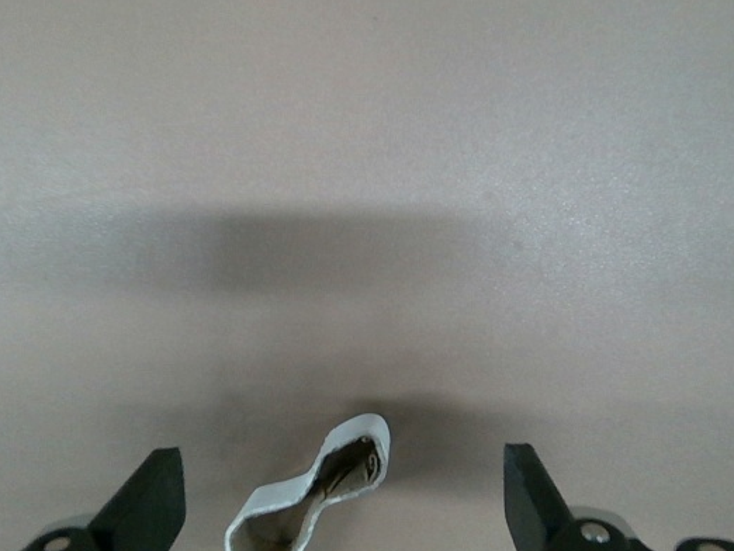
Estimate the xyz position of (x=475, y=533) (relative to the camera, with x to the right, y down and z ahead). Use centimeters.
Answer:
(4.0, 9.4, 20.0)

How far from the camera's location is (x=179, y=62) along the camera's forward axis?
0.196m

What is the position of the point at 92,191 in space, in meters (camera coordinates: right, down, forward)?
(-0.103, -0.031, 0.204)

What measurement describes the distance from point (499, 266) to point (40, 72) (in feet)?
0.603

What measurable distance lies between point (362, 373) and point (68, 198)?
0.128 m

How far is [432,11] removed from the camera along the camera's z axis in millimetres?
186

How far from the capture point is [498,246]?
19.1 centimetres

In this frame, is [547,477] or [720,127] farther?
[720,127]

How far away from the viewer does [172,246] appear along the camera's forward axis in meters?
0.203

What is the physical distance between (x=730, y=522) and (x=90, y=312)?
0.244 m

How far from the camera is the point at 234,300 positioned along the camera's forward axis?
0.202 m

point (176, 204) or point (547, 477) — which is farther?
point (176, 204)

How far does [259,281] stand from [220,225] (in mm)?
25

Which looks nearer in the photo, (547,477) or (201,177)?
(547,477)

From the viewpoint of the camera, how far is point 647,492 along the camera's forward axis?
19.3cm

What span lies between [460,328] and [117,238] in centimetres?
13.1

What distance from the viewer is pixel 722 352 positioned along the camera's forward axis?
0.607 ft

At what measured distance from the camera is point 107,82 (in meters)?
0.199

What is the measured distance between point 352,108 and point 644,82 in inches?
3.98

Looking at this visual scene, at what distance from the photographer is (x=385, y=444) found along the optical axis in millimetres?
194

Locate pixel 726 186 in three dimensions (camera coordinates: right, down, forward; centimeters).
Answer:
(12.3, -3.0, 18.0)
